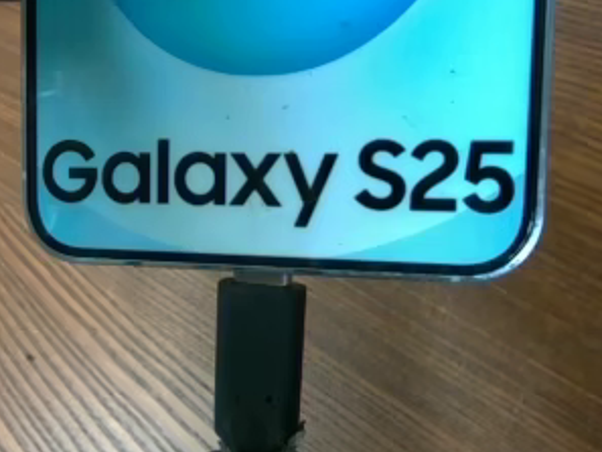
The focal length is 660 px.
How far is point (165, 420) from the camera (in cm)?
26.3
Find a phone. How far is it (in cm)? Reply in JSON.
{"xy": [288, 25], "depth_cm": 8.2}
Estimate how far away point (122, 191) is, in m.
0.090
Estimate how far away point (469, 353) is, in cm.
21.1
